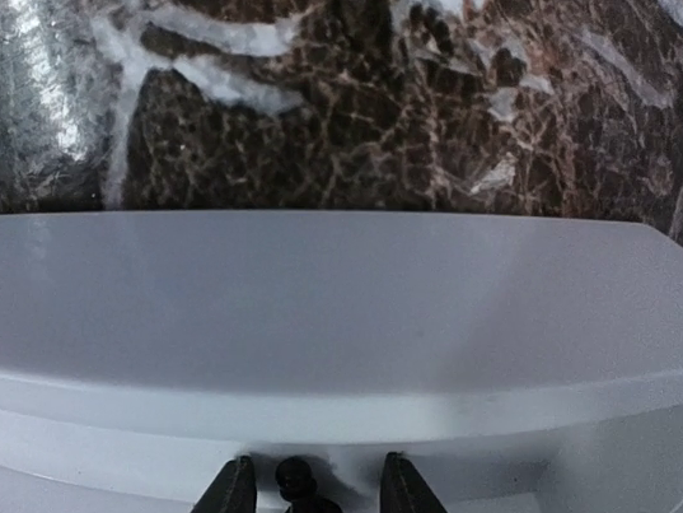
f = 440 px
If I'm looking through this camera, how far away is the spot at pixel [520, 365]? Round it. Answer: 4 cm
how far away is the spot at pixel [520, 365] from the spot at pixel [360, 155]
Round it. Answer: 4 cm
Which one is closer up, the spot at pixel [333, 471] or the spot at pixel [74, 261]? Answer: the spot at pixel [74, 261]
